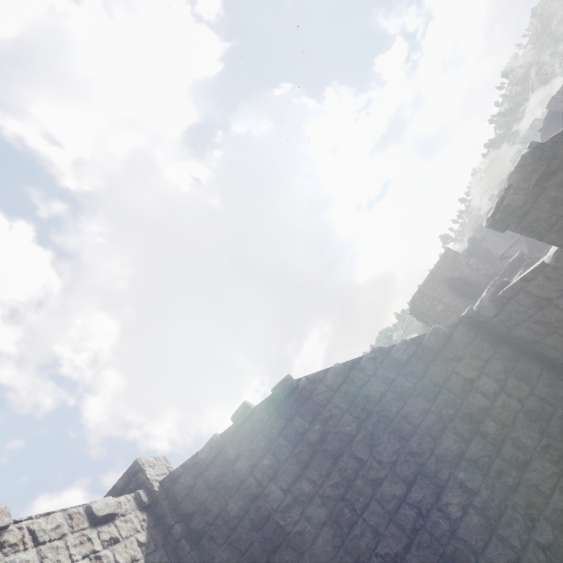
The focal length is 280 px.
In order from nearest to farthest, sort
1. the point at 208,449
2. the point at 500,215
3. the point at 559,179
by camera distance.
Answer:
1. the point at 559,179
2. the point at 500,215
3. the point at 208,449

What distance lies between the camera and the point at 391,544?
18.7 feet

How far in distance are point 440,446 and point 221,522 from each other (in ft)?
17.7

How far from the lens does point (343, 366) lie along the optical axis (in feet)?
25.2

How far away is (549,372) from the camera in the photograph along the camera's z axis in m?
6.45

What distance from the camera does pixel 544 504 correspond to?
541 cm

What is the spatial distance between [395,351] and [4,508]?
27.2 ft

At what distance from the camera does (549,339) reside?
5996 millimetres

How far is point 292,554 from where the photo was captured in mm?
6031

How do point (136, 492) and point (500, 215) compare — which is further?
point (136, 492)

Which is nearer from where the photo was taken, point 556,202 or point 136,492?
point 556,202

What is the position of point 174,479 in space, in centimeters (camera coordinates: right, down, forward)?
(-283, 524, 744)

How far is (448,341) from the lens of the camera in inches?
286

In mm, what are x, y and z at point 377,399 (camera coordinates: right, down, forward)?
(2415, 2967, 7059)

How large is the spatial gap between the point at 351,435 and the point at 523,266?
777 inches

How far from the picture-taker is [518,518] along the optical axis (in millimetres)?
5406

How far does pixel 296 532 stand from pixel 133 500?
3949mm

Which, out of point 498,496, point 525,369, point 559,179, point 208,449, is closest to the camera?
point 559,179

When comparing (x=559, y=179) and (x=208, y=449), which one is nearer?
(x=559, y=179)

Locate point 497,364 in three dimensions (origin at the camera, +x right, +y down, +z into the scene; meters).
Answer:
(5.21, 2.00, 6.79)

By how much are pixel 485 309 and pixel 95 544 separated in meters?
9.37

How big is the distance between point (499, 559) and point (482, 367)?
3566mm

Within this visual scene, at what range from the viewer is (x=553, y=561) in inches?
198
